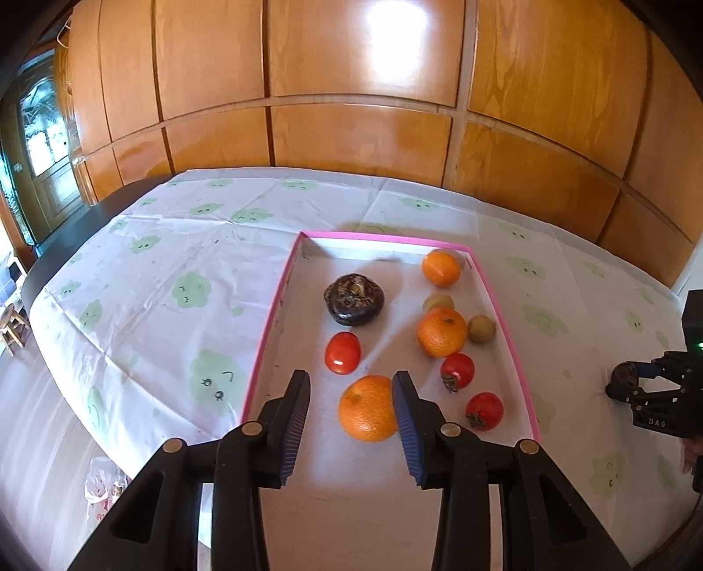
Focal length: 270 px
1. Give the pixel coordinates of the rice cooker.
There isn't a rice cooker in this view.
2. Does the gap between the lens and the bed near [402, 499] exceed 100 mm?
I can't find the bed in this picture.
3. Find the distance between the point at [179, 366] and the pink-rimmed tray near [505, 340]. Give it in mm. Answer in a sentence.
The real-world distance between the point at [179, 366] and the pink-rimmed tray near [505, 340] is approximately 267 mm.
